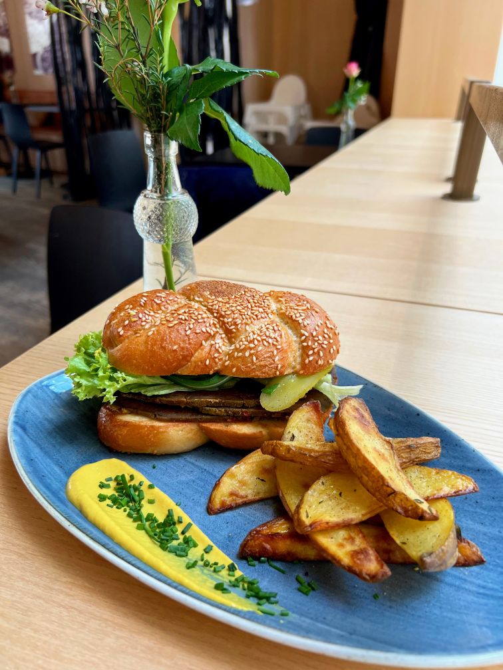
Prompt: If you measured straight from the brown patty at [207, 407] to the bun top at [219, 333] with a ruler, what would you get?
(1) 9 millimetres (2) 43 millimetres (3) 20 millimetres
Response: (2)

Prompt: Give an estimate of the distance between the burger at [206, 367] and the potato wedge at [302, 547].
(1) 123 millimetres (2) 82 millimetres
Response: (1)

Prompt: The potato wedge at [302, 547] less wide than 9 millimetres?
(1) Yes (2) No
Response: (2)

Prompt: How long is it, the brown patty?
(1) 33 millimetres (2) 17 millimetres (3) 65 millimetres (4) 126 millimetres
Response: (4)

Prompt: Depth to the potato wedge at [302, 547], please.
(1) 182 millimetres (2) 377 millimetres
Response: (2)

Prompt: Roughly how long would you say the bun top at [219, 333] is?
(1) 30 millimetres (2) 134 millimetres (3) 284 millimetres (4) 63 millimetres
Response: (2)

Prompt: How long does the burger measure from end to end?
(1) 108 millimetres (2) 76 millimetres (3) 153 millimetres
Response: (3)

